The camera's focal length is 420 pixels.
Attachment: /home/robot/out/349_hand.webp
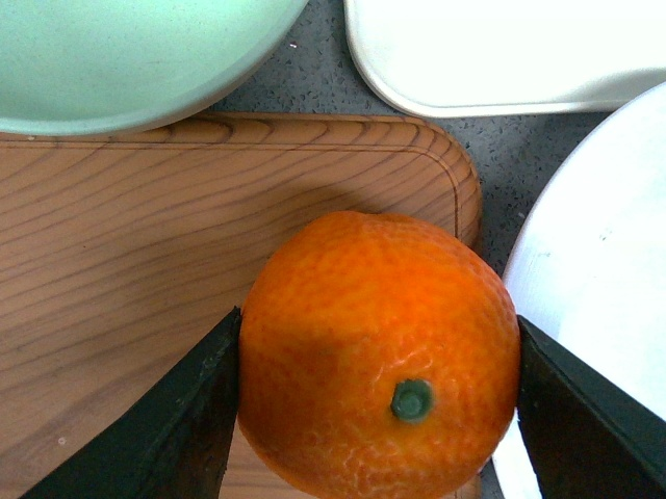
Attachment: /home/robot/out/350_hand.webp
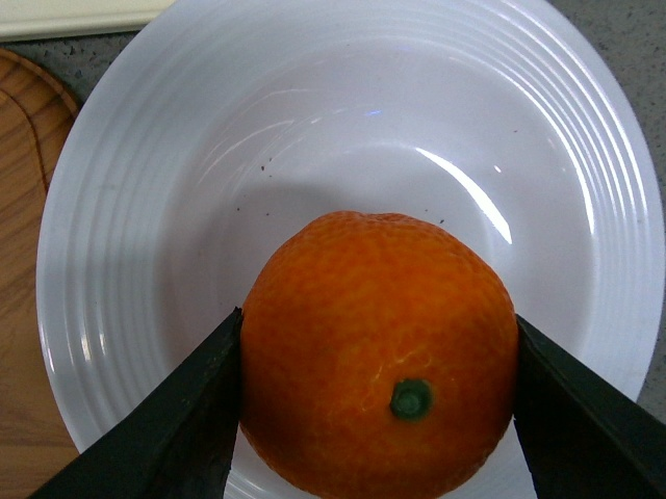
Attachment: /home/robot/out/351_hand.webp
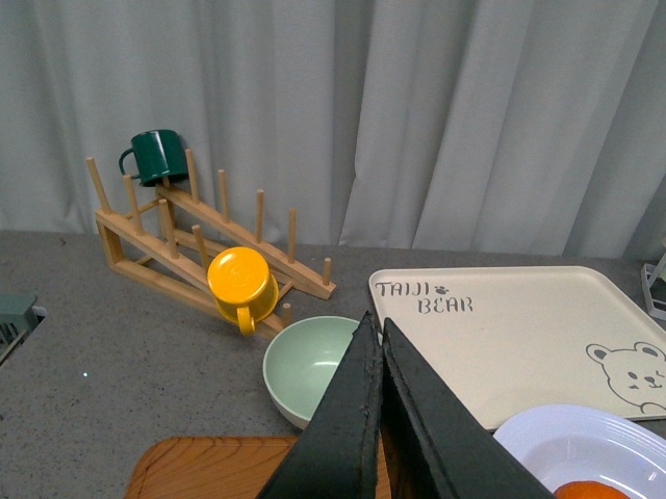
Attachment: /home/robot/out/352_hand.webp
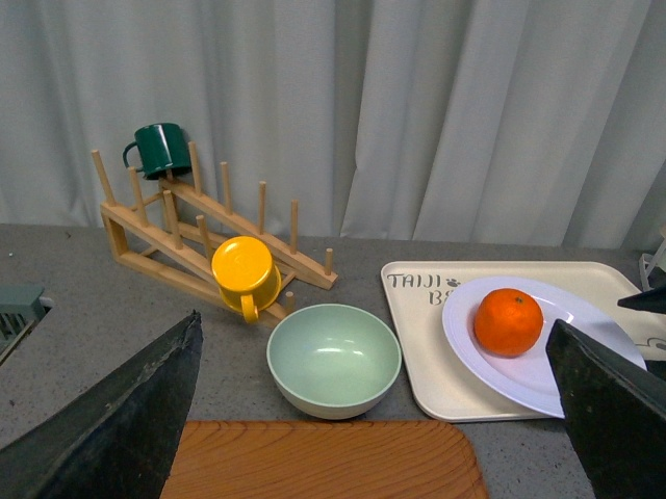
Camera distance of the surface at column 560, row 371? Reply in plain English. Around 94mm.
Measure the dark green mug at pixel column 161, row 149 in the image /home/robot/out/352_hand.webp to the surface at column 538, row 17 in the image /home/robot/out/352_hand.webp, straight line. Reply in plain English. Around 548mm.
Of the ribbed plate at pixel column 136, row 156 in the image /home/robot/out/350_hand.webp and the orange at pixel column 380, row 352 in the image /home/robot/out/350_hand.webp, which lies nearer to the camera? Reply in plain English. The orange is closer.
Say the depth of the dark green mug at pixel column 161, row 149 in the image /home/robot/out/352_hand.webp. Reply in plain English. 607mm, roughly.
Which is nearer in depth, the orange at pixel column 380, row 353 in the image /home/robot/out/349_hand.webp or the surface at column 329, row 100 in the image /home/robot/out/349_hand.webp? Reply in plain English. The orange at pixel column 380, row 353 in the image /home/robot/out/349_hand.webp is closer.
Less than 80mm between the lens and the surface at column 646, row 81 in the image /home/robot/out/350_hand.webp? no
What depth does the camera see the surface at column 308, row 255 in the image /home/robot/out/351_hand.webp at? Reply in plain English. About 683mm from the camera.
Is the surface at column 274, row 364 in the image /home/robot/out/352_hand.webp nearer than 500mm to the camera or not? yes
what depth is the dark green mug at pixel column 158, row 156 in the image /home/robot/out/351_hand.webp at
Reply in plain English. 599mm, roughly.
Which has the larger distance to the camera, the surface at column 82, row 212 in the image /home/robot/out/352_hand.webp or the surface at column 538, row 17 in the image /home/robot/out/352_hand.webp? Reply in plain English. My answer is the surface at column 82, row 212 in the image /home/robot/out/352_hand.webp.
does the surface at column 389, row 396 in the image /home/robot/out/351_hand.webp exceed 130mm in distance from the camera no
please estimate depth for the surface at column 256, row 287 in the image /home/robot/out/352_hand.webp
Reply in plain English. 454mm from the camera.
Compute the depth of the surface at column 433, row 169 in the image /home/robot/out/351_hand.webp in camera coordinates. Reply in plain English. It's about 639mm away.
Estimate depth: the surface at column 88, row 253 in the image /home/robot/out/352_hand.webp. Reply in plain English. I'd estimate 643mm.
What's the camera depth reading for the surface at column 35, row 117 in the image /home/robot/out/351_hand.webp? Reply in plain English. Depth: 601mm.
